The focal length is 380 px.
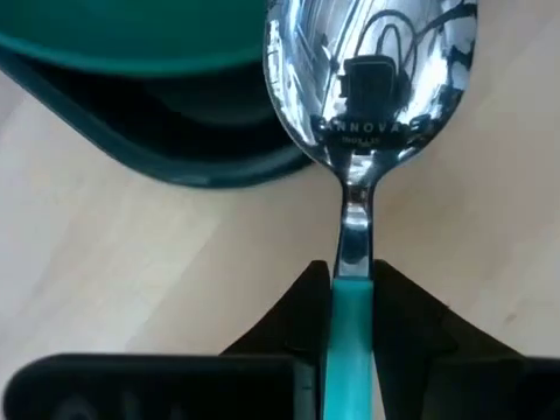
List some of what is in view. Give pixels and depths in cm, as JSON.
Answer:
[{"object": "teal-handled spoon", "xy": [369, 106], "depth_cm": 8.9}]

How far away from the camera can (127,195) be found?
0.16 meters

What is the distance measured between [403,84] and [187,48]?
0.09m

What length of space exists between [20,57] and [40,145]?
0.04 m

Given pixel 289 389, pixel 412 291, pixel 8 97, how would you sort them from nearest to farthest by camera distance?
pixel 289 389, pixel 412 291, pixel 8 97

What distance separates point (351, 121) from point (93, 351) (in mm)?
160

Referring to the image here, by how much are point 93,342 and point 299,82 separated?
153mm

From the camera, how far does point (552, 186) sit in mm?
137

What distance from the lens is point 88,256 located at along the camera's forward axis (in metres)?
0.17

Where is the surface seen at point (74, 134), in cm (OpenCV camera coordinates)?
(-8.7, -3.2, 16.4)

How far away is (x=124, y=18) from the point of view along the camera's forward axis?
144 mm

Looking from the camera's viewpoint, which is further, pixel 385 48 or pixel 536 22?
pixel 536 22

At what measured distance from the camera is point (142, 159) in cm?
14.8

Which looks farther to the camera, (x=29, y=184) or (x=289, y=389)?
(x=29, y=184)

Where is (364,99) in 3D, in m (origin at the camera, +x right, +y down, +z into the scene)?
(0.020, -0.026, 0.089)

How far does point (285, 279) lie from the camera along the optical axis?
15.7 cm

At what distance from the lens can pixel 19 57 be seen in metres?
0.14

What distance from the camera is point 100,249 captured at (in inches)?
6.64
